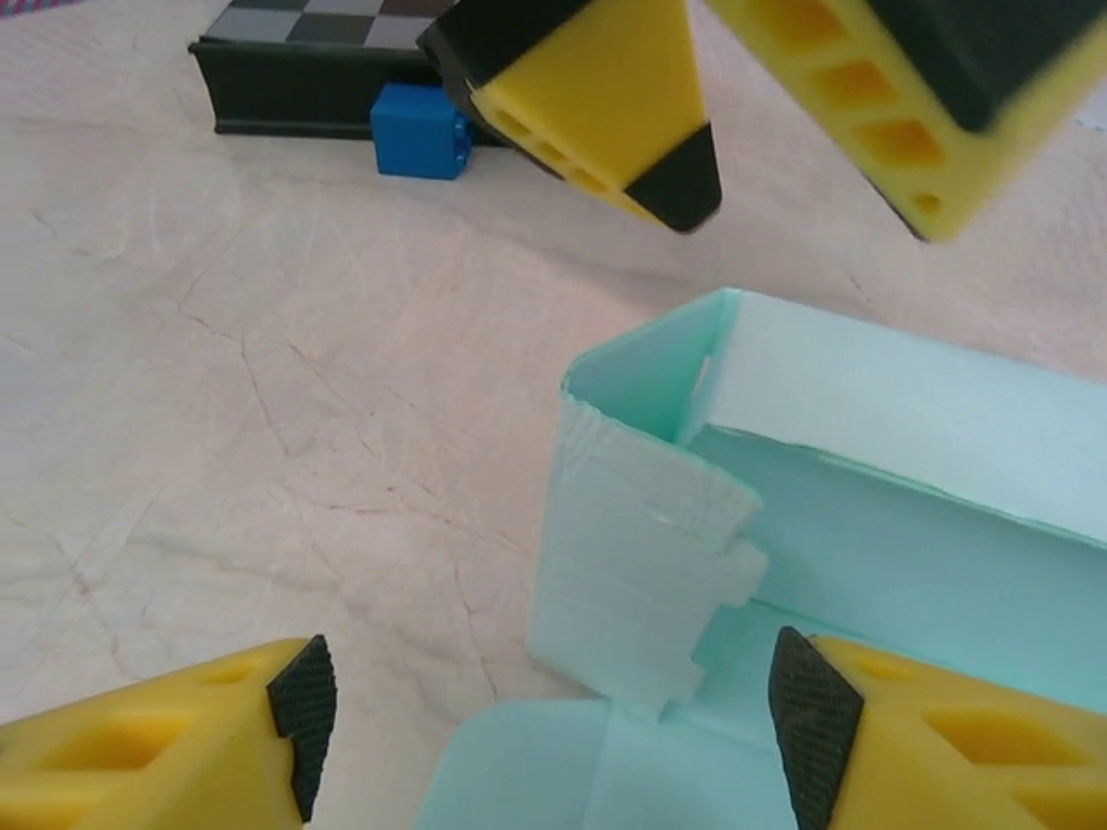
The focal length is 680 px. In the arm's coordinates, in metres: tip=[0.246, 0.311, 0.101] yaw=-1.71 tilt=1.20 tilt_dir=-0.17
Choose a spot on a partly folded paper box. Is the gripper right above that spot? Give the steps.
Partly folded paper box: pixel (900, 433)
Going straight down, the gripper lands at: (530, 822)
Error right in the picture ~ 0.055 m
Error up in the picture ~ 0.034 m
Picture right, in the arm's axes = (cos(yaw), sin(yaw)) = (cos(-1.71), sin(-1.71)) = (-0.139, -0.990)
Picture up, in the arm's axes = (-sin(yaw), cos(yaw)) = (0.990, -0.139)
Move = error right * picture right + error up * picture up = 0.055 * (-0.139, -0.990) + 0.034 * (0.990, -0.139) = (0.026, -0.059) m
Goal = tip + move = (0.246, 0.311) + (0.026, -0.059) = (0.272, 0.252) m
Length of the move = sqrt(0.026**2 + (-0.059)**2) = 0.064 m
Lined up (within 0.02 m)? 0.064 >= 0.02, so no
